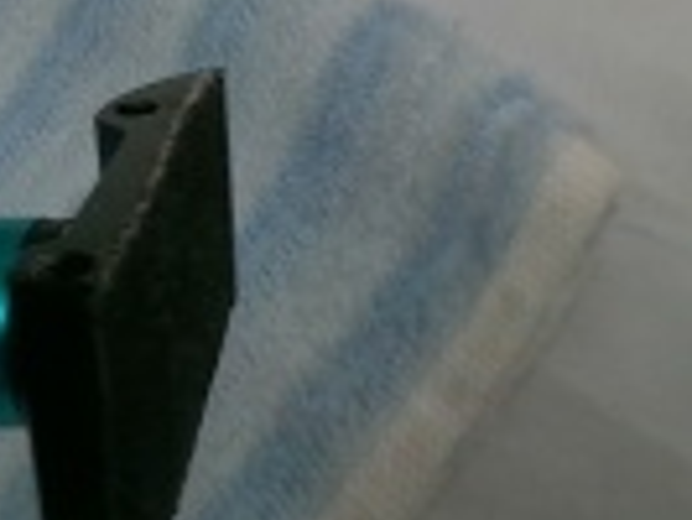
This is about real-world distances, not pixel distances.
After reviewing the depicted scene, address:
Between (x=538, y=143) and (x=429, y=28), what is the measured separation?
21 mm

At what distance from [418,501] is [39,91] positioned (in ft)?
0.247

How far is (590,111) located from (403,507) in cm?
5.2

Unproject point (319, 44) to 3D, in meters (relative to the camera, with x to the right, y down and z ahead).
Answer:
(-0.003, -0.027, 0.141)

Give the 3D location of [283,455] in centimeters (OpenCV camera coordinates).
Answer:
(-0.7, 2.1, 12.9)

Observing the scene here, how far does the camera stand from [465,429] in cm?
12.6

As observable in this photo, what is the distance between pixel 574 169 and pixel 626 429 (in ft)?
0.098

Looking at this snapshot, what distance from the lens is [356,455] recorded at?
0.418 feet

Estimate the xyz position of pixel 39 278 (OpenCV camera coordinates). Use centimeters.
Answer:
(-1.9, 0.1, 7.1)

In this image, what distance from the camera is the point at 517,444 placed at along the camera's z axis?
12.5cm

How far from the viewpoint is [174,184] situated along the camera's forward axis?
86 millimetres

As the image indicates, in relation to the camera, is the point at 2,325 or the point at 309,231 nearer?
the point at 2,325

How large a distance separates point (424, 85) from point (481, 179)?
0.045ft

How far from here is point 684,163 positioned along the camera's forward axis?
13.2 centimetres

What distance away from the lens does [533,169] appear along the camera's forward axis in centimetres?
13.1

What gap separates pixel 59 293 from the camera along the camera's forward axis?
70 millimetres

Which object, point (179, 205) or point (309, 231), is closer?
point (179, 205)

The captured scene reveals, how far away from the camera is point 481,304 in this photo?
130 mm

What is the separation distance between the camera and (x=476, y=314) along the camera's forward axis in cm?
13.0

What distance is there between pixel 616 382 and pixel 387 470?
0.087ft
